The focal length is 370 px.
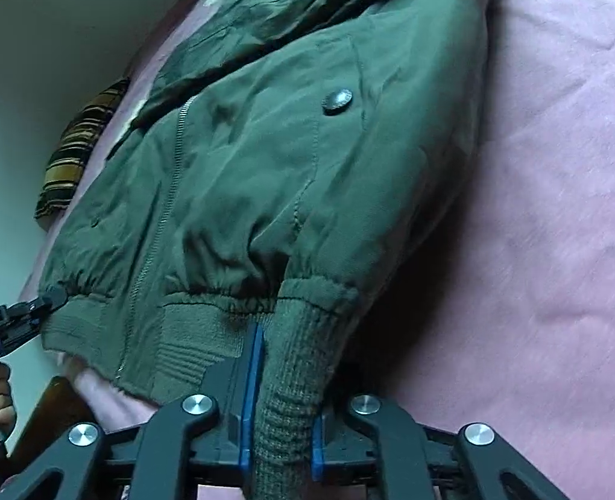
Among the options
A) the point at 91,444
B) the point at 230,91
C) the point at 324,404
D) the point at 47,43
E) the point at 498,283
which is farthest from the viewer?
the point at 47,43

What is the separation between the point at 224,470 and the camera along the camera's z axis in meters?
0.063

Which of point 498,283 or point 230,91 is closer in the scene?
point 498,283

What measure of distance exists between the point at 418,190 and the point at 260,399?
6.6 centimetres

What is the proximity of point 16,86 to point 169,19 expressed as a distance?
0.690 meters

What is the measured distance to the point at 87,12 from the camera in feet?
3.426

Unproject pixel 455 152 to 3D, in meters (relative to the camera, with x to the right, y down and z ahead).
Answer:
(0.046, -0.030, 0.104)

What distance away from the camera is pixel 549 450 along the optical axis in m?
0.074

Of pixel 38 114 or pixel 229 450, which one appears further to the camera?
pixel 38 114

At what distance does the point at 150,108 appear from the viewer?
38.1 centimetres

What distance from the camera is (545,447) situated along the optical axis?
7.5 centimetres

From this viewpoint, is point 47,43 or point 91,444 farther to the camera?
point 47,43

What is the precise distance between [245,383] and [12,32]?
5.306 feet

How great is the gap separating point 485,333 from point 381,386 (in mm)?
39

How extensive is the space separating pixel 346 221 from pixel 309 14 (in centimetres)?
24.1

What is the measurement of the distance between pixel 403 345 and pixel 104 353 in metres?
0.243

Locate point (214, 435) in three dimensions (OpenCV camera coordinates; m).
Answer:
(-0.019, 0.040, 0.070)

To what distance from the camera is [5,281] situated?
36.76 inches

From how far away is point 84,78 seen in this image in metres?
1.140

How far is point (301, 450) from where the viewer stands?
0.247 ft

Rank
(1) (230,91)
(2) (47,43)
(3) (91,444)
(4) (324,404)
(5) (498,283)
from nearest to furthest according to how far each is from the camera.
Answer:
(3) (91,444) < (4) (324,404) < (5) (498,283) < (1) (230,91) < (2) (47,43)

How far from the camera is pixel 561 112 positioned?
4.28 inches

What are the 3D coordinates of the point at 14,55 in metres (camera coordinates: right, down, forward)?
(-1.087, -0.729, 0.913)
